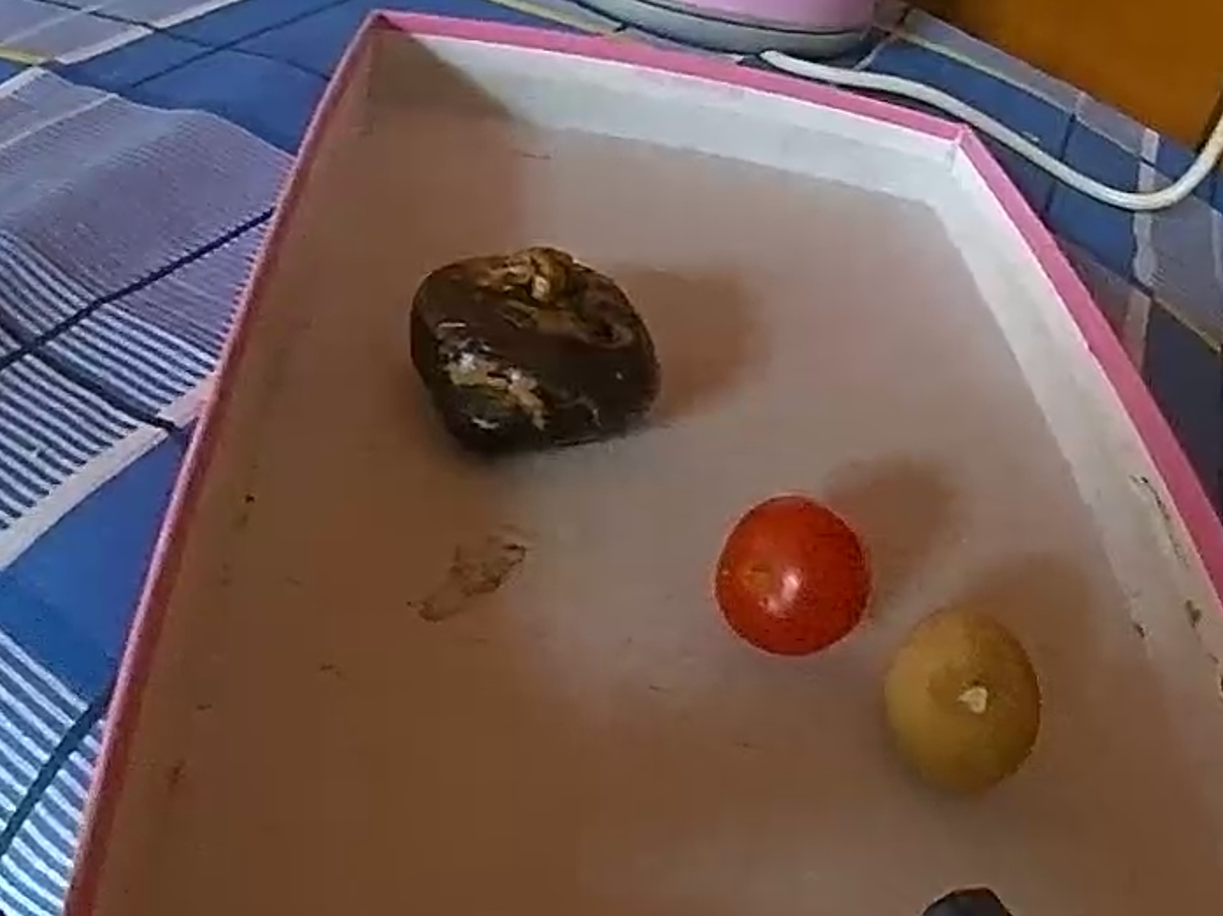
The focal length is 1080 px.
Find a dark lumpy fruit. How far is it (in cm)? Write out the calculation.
Pixel: (532, 348)
Endpoints: (414, 369), (648, 332)
Span in the image = √((648 − 414)² + (369 − 332)²) = 237 px
Actual span ≈ 4.5 cm
Depth = focal length × actual span ÷ span in the image = 1080 × 4.5 ÷ 237 = 20.5 cm
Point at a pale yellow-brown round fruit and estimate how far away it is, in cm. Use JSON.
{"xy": [960, 699], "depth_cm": 15.2}
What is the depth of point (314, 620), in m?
0.173
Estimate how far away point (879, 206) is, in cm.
29.6
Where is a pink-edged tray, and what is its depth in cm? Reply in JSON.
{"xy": [202, 485], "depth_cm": 15.5}
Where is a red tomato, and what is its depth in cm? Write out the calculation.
Pixel: (793, 576)
Endpoints: (755, 506), (827, 650)
Span in the image = √((827 − 755)² + (650 − 506)²) = 161 px
Actual span ≈ 2.6 cm
Depth = focal length × actual span ÷ span in the image = 1080 × 2.6 ÷ 161 = 17.4 cm
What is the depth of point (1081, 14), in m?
0.433
